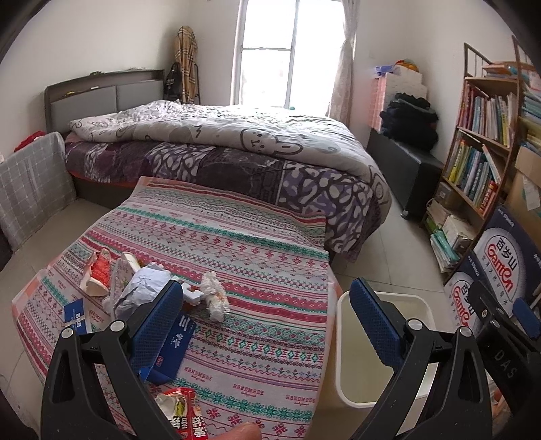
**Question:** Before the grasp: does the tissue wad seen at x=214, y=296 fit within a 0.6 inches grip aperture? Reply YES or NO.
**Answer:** NO

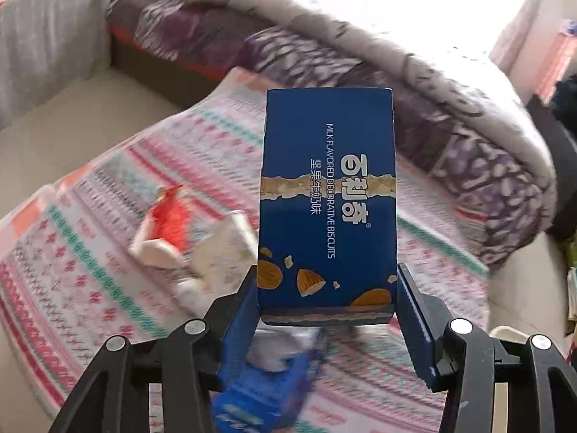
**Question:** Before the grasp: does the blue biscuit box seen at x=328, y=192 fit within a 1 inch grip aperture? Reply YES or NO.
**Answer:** NO

